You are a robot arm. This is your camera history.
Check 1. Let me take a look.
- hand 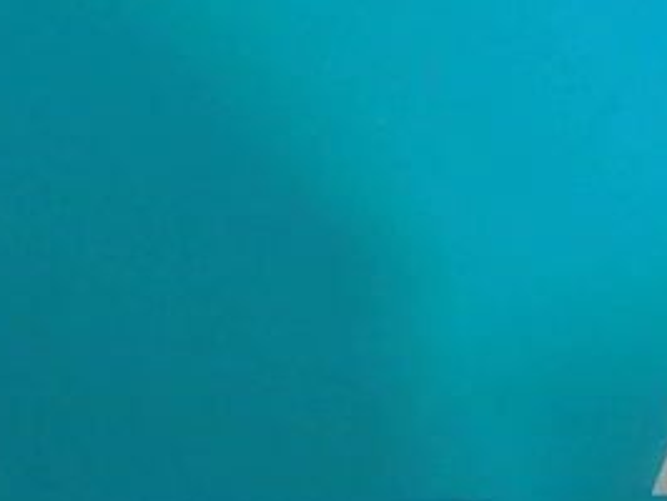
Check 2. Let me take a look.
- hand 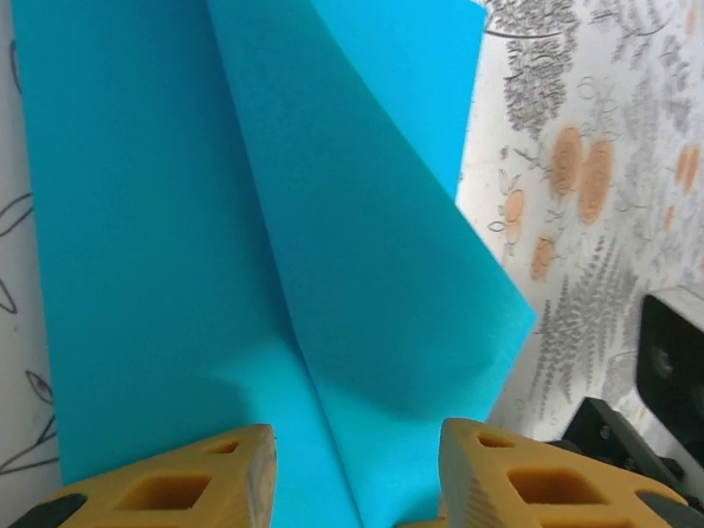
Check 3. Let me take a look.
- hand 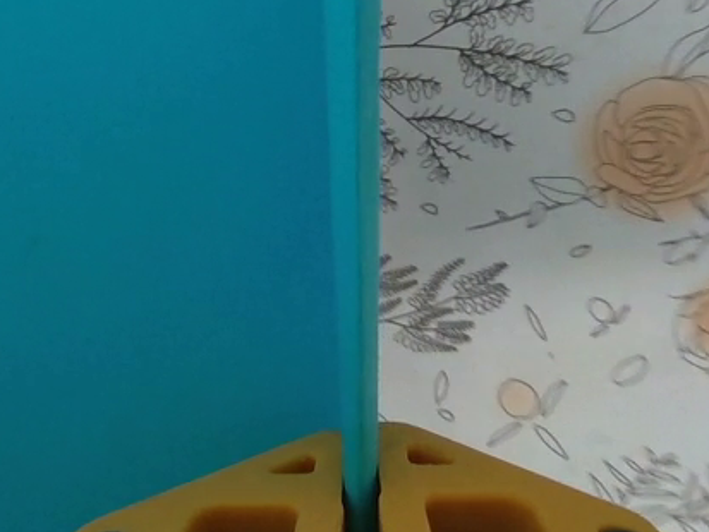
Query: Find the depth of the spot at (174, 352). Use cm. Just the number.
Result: 11.8
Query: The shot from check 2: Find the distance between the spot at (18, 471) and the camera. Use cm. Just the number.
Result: 6.8
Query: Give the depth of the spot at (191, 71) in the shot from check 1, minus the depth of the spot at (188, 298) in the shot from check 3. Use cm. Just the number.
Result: -5.1
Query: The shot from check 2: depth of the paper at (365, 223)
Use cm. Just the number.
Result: 9.8
